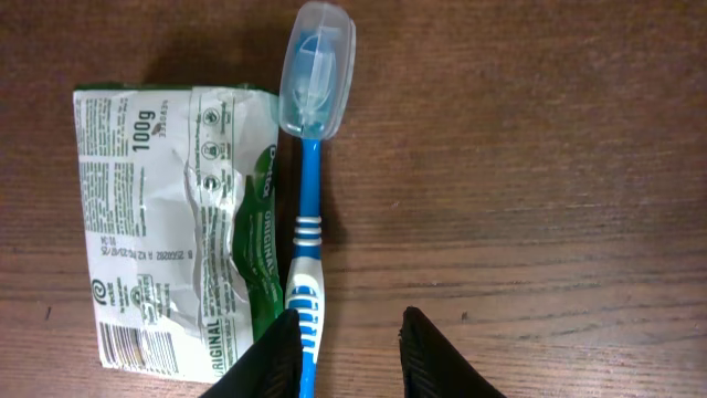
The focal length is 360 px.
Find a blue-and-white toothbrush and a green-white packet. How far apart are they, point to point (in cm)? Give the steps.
Blue-and-white toothbrush: at (317, 70), depth: about 9.7 cm
Green-white packet: at (178, 144), depth: about 9.4 cm
Offset across the image: about 4.2 cm
Depth offset = 9.7 - 9.4 = 0.3 cm
Straight-line distance = sqrt(offset across the image^2 + depth offset^2) = sqrt(4.2^2 + 0.3^2) = 4.2 cm
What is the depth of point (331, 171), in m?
0.121
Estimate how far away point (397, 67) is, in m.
0.114
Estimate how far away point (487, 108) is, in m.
0.113
